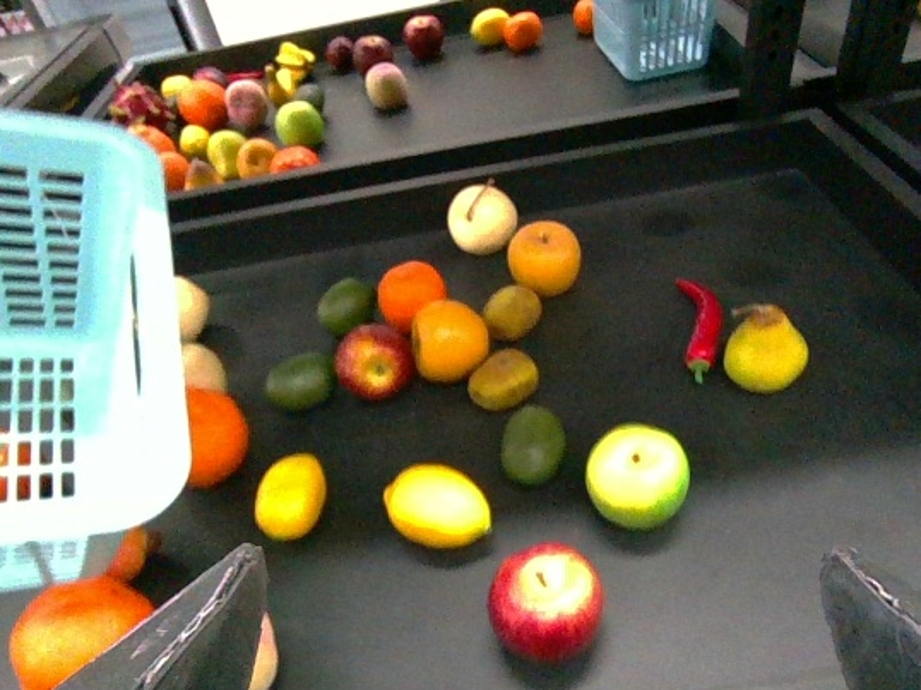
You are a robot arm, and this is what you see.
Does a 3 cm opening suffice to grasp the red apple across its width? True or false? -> False
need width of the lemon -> About 7.9 cm
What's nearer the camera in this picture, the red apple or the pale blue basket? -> The red apple
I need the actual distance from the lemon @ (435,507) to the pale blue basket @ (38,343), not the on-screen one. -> About 35.8 cm
